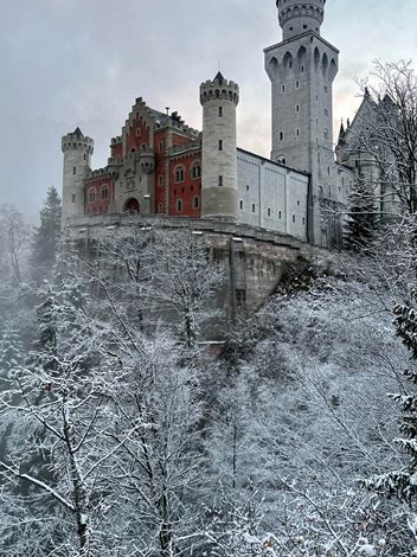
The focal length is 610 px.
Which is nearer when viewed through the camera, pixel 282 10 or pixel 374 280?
pixel 374 280

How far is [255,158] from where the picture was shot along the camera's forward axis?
45843 mm

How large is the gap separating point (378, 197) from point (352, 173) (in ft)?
145

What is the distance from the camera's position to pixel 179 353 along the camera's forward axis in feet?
73.4

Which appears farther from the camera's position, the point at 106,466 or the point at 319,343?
the point at 319,343

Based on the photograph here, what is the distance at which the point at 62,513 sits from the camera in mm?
17167

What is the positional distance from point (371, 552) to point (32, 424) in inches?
692

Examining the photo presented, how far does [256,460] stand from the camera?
18.9 meters

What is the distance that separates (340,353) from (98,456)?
8.85 metres

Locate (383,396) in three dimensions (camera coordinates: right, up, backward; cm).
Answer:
(411, -277, -1417)

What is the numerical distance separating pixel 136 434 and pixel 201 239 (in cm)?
2116

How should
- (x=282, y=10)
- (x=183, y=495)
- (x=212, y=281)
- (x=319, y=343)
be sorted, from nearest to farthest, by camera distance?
(x=183, y=495), (x=319, y=343), (x=212, y=281), (x=282, y=10)

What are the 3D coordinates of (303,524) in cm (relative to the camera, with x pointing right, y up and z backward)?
(117, -301, -744)

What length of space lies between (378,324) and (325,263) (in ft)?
71.0

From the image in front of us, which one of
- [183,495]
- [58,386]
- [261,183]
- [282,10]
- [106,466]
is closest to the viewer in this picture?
[58,386]

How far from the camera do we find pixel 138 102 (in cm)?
4898

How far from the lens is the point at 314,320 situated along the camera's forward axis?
26.9 metres

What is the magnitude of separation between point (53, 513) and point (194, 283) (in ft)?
41.3

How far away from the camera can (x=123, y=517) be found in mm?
16102

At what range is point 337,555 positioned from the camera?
20.3ft

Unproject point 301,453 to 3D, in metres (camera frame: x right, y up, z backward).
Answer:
(2.45, -4.59, -15.94)

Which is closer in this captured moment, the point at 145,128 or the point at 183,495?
the point at 183,495

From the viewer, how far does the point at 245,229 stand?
36.3m
